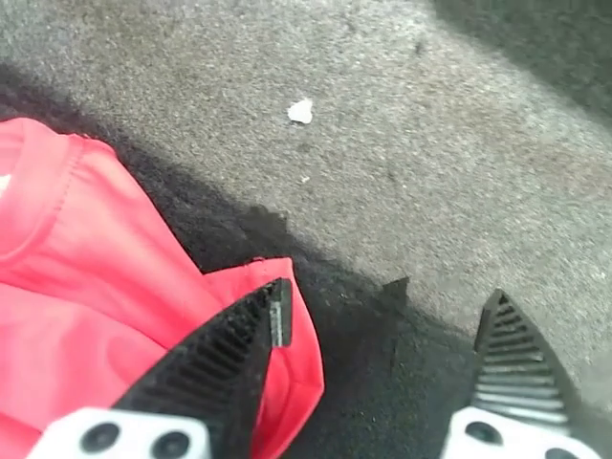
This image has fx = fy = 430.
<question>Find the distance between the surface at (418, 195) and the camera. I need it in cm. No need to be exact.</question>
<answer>17 centimetres.</answer>
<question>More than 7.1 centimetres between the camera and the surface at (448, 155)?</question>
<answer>Yes.</answer>
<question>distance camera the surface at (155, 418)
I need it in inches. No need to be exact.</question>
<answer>3 inches.</answer>
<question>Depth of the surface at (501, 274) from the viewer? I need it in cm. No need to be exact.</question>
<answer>18 centimetres.</answer>
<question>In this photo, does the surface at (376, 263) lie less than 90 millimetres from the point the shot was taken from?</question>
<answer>No.</answer>
